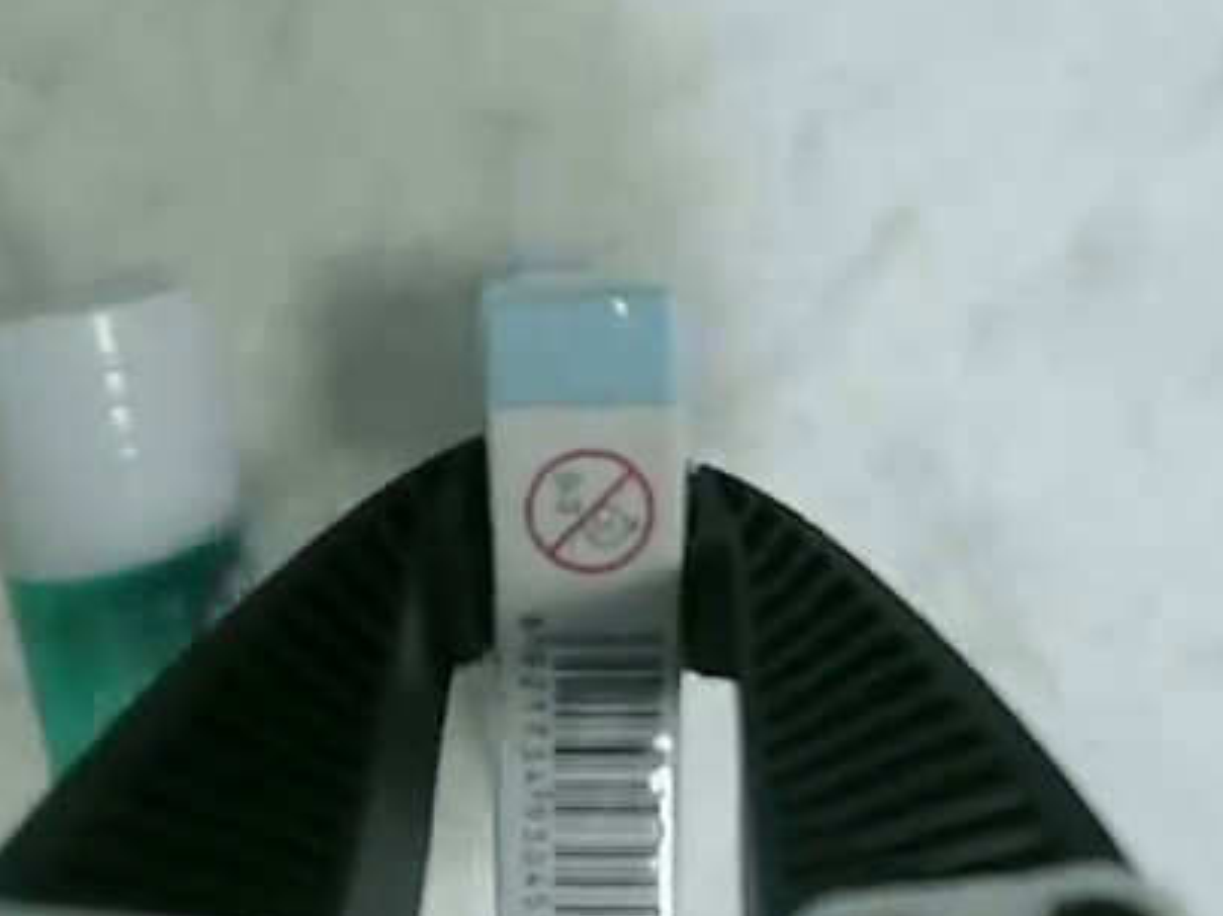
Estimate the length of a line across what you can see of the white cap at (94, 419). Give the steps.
True span ~ 2.8 cm
Edge pixels: (74, 302), (121, 568)
Span in pixels = sqrt((121 - 74)**2 + (568 - 302)**2) = 270 px
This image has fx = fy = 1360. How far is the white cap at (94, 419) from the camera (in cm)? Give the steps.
Depth = focal length * true span / span in pixels = 1360 * 2.8 / 270 = 14.1 cm
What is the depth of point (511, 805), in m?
0.135
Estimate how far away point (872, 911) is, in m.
0.080
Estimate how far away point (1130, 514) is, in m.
0.171
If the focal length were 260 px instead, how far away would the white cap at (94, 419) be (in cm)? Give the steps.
Depth = focal length * true span / span in pixels = 260 * 2.8 / 270 = 2.7 cm
